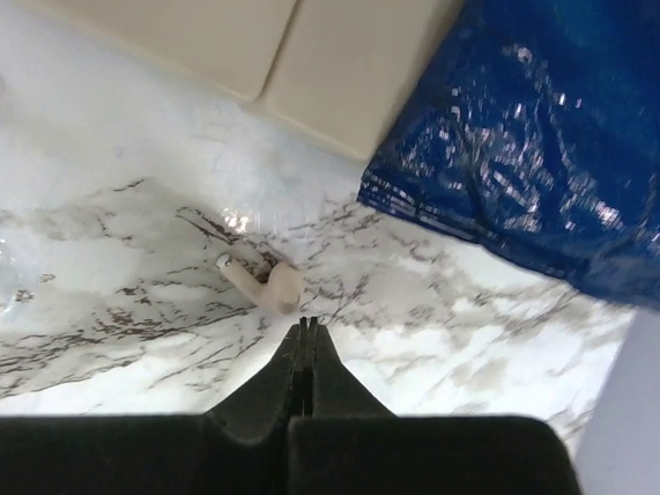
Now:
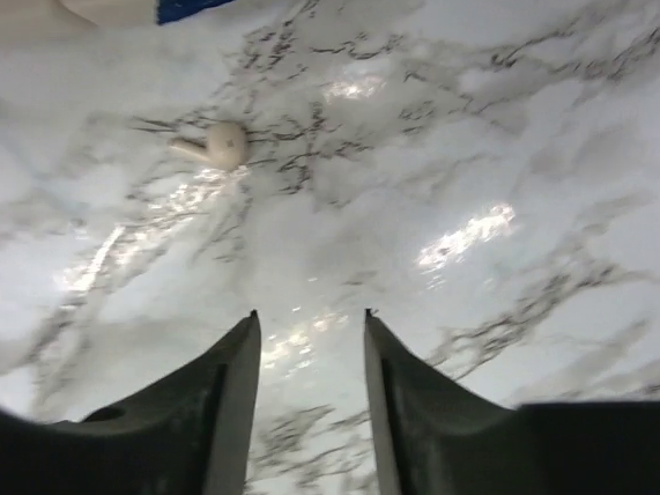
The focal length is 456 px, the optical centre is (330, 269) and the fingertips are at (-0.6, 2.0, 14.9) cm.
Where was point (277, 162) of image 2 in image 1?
[305, 313]
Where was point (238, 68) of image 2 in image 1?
[328, 217]
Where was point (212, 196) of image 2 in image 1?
[225, 321]
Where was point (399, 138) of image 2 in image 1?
[399, 327]
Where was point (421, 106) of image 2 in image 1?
[425, 310]
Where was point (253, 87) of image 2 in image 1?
[329, 239]
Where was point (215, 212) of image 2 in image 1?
[217, 339]
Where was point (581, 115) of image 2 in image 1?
[492, 348]
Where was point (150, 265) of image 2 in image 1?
[101, 374]
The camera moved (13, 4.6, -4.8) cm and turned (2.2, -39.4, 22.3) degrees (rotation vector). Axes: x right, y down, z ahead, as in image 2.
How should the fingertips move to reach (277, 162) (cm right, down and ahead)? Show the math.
Same point in image 1: (305, 313)
Lens distortion: small
Corrected for the turn = (305, 313) rotated by (-2.2, 39.4, -22.3) degrees = (686, 279)
Shift in x = 686 - 277 = 409 px
Pixels from centre = 686 - 330 = 356 px
Depth = (focal length × move right - pixels from centre × move ahead) / shift = (456 × 13 - 356 × (-4.8)) / 409 = (5928 - (-1708.8)) / 409 = 7636.8 / 409 = 18.7 cm
Right of the camera = (x - centre x) × depth / focal length = (277 - 330) × 18.7 / 456 = -2.2 cm
Down from the camera = (y - centre y) × depth / focal length = (162 - 269) × 18.7 / 456 = -4.4 cm
From the fingertips = (right, down, depth) - fingertips = (-2.2, -4.4, 18.7) - (-0.6, 2.0, 14.9) = (-1.6, -6.4, 3.8) cm
Between the fingers? no
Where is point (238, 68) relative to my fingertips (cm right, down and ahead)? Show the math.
Same point in image 1: (328, 217)
Lens distortion: small
Corrected for the turn = (328, 217) rotated by (-2.2, 39.4, -22.3) degrees = (664, 156)
Shift in x = 664 - 238 = 426 px
Pixels from centre = 664 - 330 = 334 px
Depth = (focal length × move right - pixels from centre × move ahead) / shift = (456 × 13 - 334 × (-4.8)) / 426 = (5928 - (-1603.2)) / 426 = 7531.2 / 426 = 17.7 cm
Right of the camera = (x - centre x) × depth / focal length = (238 - 330) × 17.7 / 456 = -3.6 cm
Down from the camera = (y - centre y) × depth / focal length = (68 - 269) × 17.7 / 456 = -7.8 cm
From the fingertips = (right, down, depth) - fingertips = (-3.6, -7.8, 17.7) - (-0.6, 2.0, 14.9) = (-3.0, -9.8, 2.8) cm
Between the fingers? no
